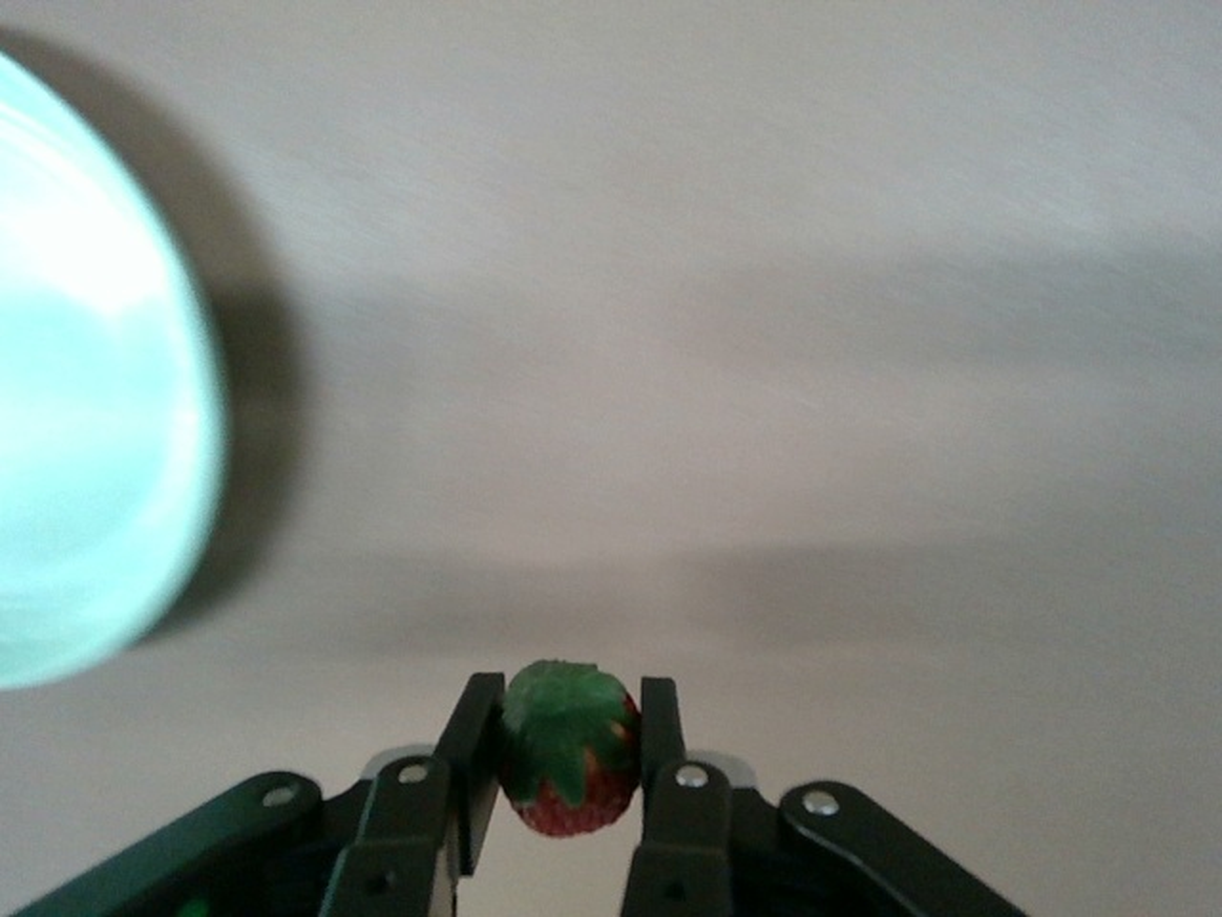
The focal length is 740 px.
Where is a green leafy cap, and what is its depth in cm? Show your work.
Location: (568, 747)
Opposite edges: (569, 663), (569, 805)
Size in pixels = 805 − 663 = 142 px
Physical size ≈ 2.6 cm
Depth = focal length × physical size / size in pixels = 740 × 2.6 / 142 = 13.5 cm
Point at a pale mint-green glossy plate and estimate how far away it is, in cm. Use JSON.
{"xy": [88, 497], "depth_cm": 23.5}
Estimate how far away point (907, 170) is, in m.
0.198
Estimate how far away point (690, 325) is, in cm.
21.3
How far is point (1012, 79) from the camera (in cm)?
19.0
